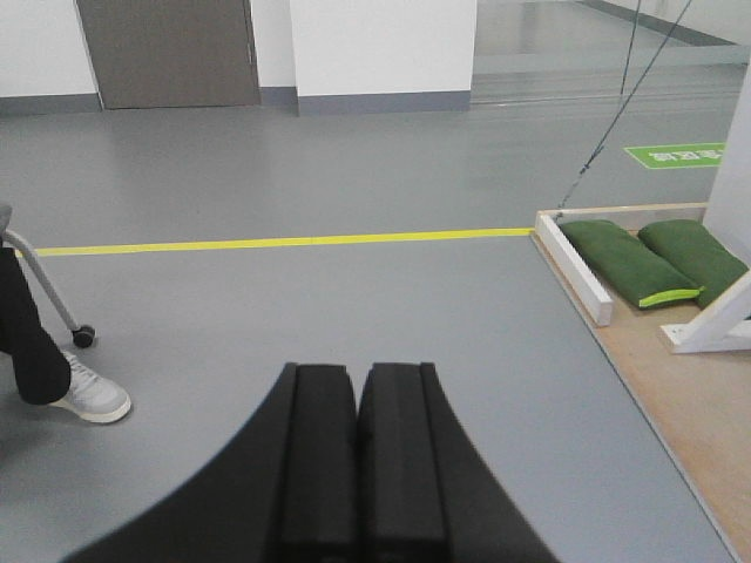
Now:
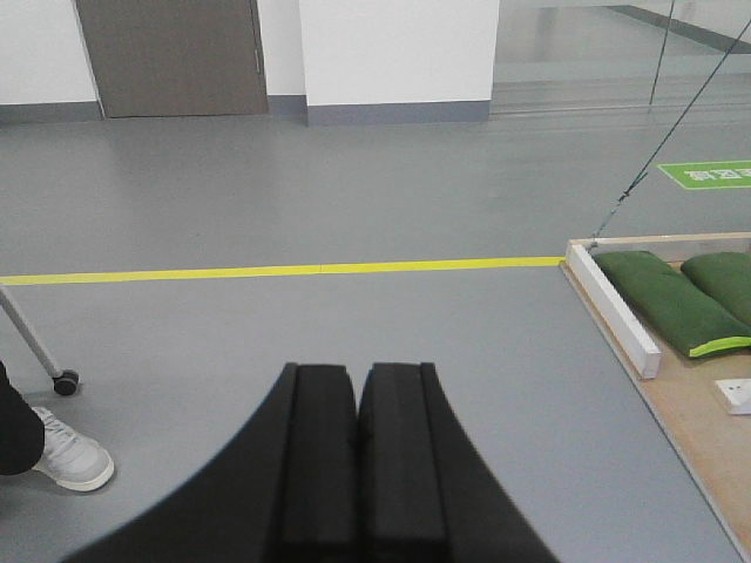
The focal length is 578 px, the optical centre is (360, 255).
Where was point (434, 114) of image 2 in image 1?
[418, 104]
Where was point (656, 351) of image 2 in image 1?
[609, 301]
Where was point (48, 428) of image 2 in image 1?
[73, 368]
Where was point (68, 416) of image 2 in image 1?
[88, 361]
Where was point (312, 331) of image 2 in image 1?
[305, 292]
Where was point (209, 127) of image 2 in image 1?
[204, 117]
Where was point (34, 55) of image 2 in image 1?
[36, 49]
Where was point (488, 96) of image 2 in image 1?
[469, 87]
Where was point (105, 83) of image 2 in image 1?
[104, 77]
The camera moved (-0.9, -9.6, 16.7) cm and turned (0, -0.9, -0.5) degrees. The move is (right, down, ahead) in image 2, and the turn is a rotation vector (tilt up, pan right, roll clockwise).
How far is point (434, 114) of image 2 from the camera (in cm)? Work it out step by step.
In image 1: (418, 104)
Lens distortion: small
Corrected for the turn = (418, 104) rotated by (0, 0.9, 0.5) degrees = (429, 104)
Shift in y = 104 − 114 = -10 px
Pixels from centre = 104 − 255 = -151 px
Depth = (focal length × move down − pixels from centre × move ahead) / shift = (578 × (-9.6) − (-151) × 16.7) / (-10) = (-5548.8 − (-2521.7)) / (-10) = -3027.1 / (-10) = 302.7 cm
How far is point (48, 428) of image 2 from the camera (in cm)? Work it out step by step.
In image 1: (73, 368)
Lens distortion: small
Corrected for the turn = (73, 368) rotated by (0, 0.9, 0.5) degrees = (83, 365)
Shift in y = 365 − 428 = -63 px
Pixels from centre = 365 − 255 = 110 px
Depth = (focal length × move down − pixels from centre × move ahead) / shift = (578 × (-9.6) − 110 × 16.7) / (-63) = (-5548.8 − 1837) / (-63) = -7385.8 / (-63) = 117.2 cm
